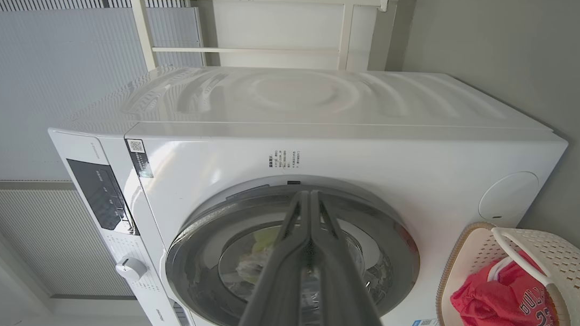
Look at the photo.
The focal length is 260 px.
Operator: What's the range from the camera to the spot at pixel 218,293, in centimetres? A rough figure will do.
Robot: Estimated at 53 centimetres.
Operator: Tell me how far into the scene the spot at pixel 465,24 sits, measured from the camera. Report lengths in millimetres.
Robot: I'd estimate 586 millimetres.
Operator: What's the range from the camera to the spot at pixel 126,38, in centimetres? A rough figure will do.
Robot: About 94 centimetres from the camera.
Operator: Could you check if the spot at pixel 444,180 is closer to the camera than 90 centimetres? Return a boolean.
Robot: true
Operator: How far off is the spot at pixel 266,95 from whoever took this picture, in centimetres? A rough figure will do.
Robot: I'd estimate 50 centimetres.
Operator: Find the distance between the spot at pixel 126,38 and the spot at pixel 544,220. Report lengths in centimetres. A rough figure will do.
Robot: 126 centimetres
